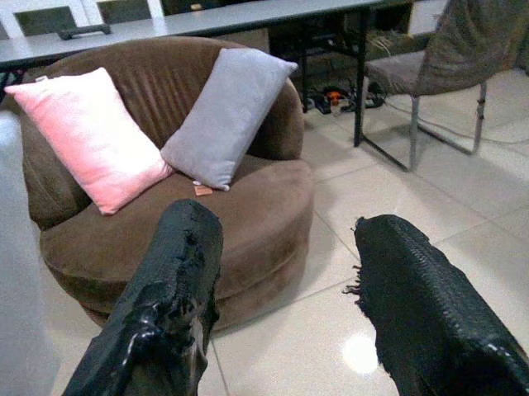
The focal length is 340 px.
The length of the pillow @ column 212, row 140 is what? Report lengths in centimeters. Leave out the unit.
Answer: 38.6
